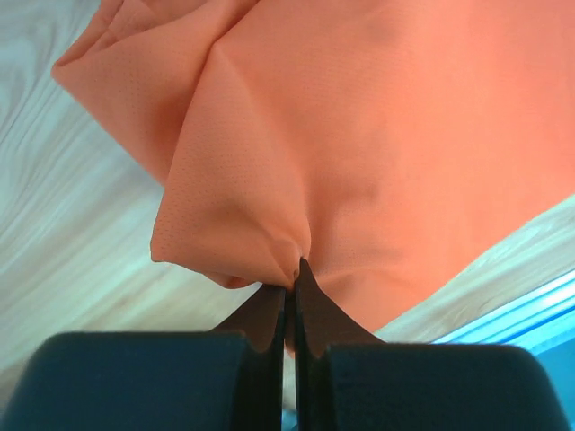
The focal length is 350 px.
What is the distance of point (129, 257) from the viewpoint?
226 mm

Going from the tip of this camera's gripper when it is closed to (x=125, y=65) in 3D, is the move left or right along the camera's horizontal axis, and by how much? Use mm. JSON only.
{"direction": "left", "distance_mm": 57}

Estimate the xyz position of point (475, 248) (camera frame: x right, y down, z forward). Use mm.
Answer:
(110, 18, 210)

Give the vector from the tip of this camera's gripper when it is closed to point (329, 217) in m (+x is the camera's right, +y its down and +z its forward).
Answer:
(0.017, -0.021, 0.003)

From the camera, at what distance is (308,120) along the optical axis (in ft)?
0.465

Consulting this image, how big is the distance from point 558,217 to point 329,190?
0.228m

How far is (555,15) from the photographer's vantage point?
0.559 feet

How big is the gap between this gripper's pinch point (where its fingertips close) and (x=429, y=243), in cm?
8.0

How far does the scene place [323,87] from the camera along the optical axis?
0.140 meters

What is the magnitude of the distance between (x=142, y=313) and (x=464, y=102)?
25.2cm

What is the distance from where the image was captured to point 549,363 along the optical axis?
42.3cm

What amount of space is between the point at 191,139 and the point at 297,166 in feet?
0.155

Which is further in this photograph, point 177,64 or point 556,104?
point 556,104

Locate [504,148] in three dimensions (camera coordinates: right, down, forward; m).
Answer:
(0.119, -0.039, 0.196)

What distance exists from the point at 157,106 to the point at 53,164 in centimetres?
9.3

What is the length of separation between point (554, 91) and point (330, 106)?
13.9cm

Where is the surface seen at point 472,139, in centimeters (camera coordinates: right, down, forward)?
(9.5, -4.2, 18.5)

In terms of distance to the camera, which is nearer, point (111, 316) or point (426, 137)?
point (426, 137)

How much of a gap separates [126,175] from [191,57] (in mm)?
93

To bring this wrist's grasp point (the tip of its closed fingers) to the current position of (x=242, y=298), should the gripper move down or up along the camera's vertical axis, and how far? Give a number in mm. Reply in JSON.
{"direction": "down", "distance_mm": 41}

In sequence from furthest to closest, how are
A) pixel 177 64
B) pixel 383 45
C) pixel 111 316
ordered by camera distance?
pixel 111 316
pixel 383 45
pixel 177 64

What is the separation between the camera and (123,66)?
120 millimetres

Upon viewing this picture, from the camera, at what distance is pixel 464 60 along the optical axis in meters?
0.166

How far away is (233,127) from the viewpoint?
11.4 centimetres

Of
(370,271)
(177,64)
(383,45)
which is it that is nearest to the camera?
(177,64)

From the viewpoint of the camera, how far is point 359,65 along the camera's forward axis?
0.464 ft

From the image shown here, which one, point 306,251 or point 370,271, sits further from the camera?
point 370,271
